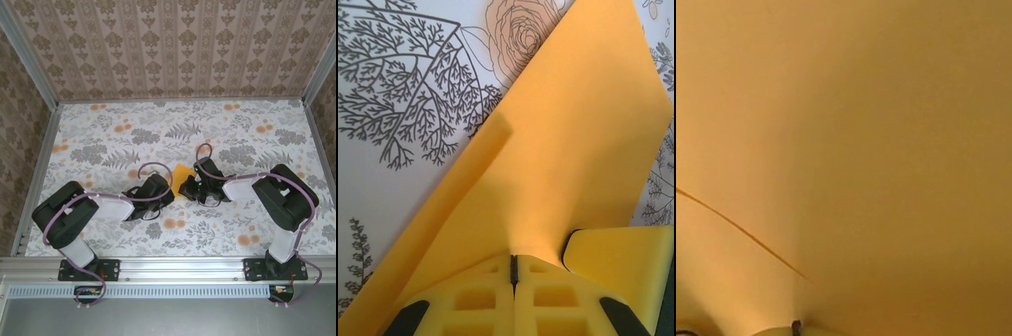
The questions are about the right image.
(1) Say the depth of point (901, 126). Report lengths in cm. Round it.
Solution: 6 cm.
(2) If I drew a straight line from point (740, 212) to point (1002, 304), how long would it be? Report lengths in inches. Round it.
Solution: 2 in.
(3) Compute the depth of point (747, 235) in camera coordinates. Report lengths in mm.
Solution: 92 mm.
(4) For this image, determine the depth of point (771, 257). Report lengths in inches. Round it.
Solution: 4 in.
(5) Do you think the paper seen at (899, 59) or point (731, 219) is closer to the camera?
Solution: The paper seen at (899, 59).
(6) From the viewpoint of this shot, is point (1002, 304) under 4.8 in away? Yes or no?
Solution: Yes.
